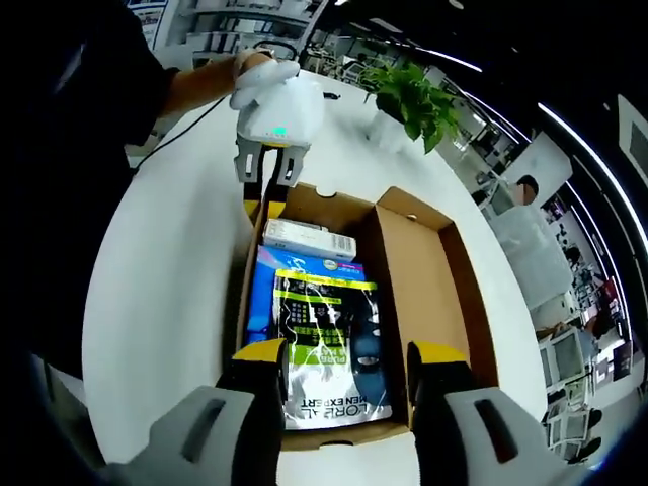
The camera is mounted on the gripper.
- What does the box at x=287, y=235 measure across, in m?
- 0.035 metres
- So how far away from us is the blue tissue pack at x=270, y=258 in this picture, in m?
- 0.228 metres
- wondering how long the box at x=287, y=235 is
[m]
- 0.117 metres
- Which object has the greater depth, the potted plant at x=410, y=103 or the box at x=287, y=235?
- the potted plant
